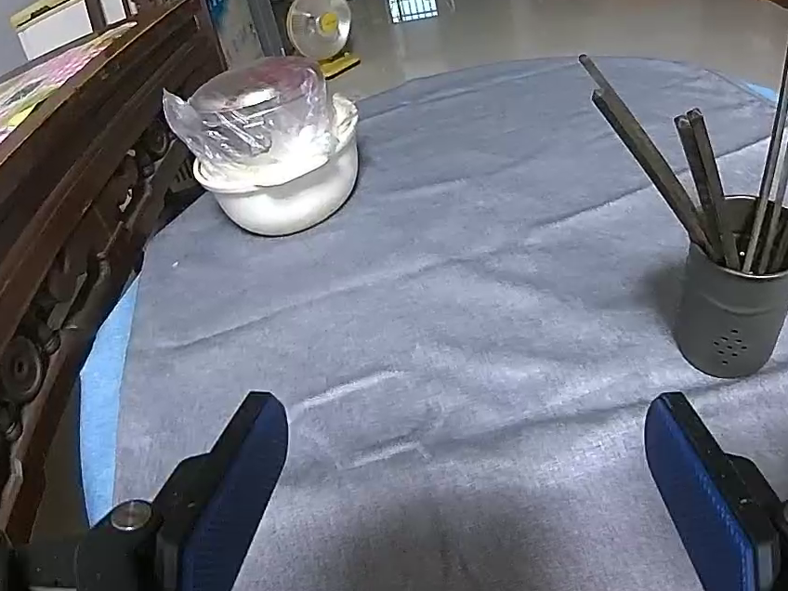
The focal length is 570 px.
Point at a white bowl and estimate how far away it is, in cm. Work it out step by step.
Pixel: (295, 205)
Endpoints: (218, 203), (357, 165)
Apparent size = √((357 - 218)² + (203 - 165)²) = 144 px
Physical size ≈ 14.8 cm
Depth = focal length · physical size / apparent size = 570 · 14.8 / 144 = 58.6 cm
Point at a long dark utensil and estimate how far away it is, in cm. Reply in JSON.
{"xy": [610, 105], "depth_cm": 25.2}
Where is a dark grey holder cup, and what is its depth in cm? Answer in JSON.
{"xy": [733, 315], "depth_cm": 32.3}
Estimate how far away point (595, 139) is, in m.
0.632
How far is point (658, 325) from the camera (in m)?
0.408
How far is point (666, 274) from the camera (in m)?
0.447
